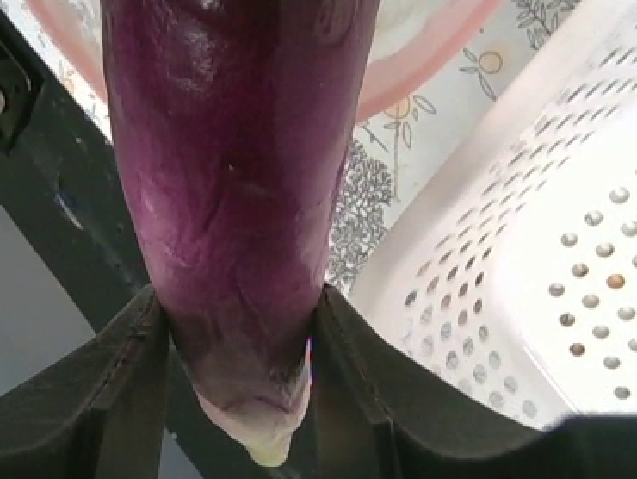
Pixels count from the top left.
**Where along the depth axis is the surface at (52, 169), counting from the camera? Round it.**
approximately 0.42 m

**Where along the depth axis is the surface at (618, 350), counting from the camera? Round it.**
approximately 0.26 m

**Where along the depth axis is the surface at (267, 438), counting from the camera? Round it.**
approximately 0.15 m

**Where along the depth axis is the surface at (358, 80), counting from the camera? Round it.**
approximately 0.11 m

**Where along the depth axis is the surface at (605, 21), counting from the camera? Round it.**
approximately 0.15 m

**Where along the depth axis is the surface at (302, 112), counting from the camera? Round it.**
approximately 0.10 m

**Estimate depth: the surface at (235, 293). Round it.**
approximately 0.12 m

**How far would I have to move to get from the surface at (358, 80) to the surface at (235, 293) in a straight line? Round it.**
approximately 0.04 m

